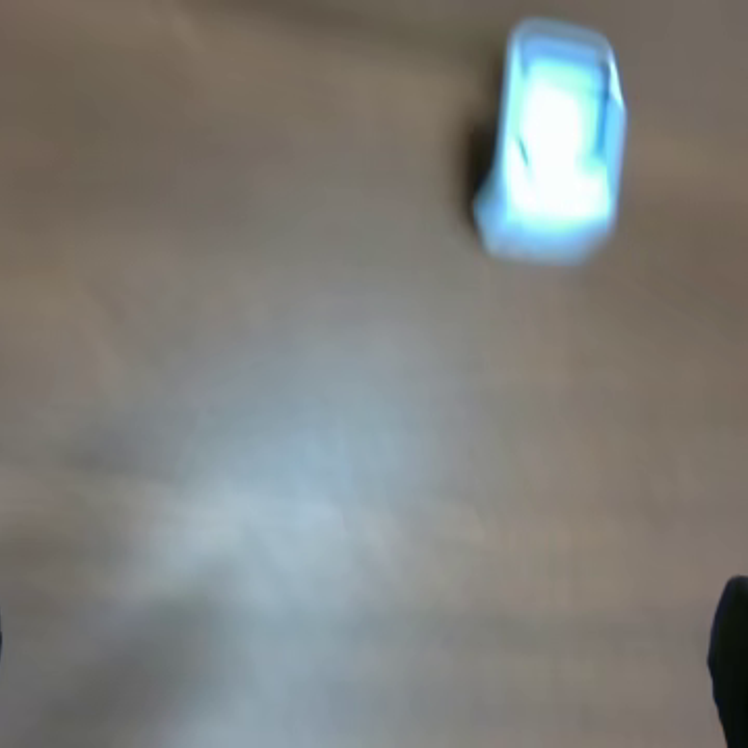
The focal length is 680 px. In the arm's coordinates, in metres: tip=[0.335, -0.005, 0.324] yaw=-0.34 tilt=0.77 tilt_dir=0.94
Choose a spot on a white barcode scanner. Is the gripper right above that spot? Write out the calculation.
White barcode scanner: pixel (545, 200)
Where the gripper would land: (187, 573)
Error right in the picture ≈ 0.228 m
Error up in the picture ≈ 0.259 m
Picture right, in the arm's axes = (cos(yaw), sin(yaw)) = (cos(-0.34), sin(-0.34)) = (0.943, -0.333)
Picture up, in the arm's axes = (-sin(yaw), cos(yaw)) = (0.333, 0.943)
Move = error right * picture right + error up * picture up = 0.228 * (0.943, -0.333) + 0.259 * (0.333, 0.943) = (0.301, 0.168) m
Target = tip + move = (0.335, -0.005) + (0.301, 0.168) = (0.636, 0.163) m
Length of the move = sqrt(0.301^2 + 0.168^2) = 0.345 m
Lined up (within 0.02 m)? 0.345 >= 0.02, so no
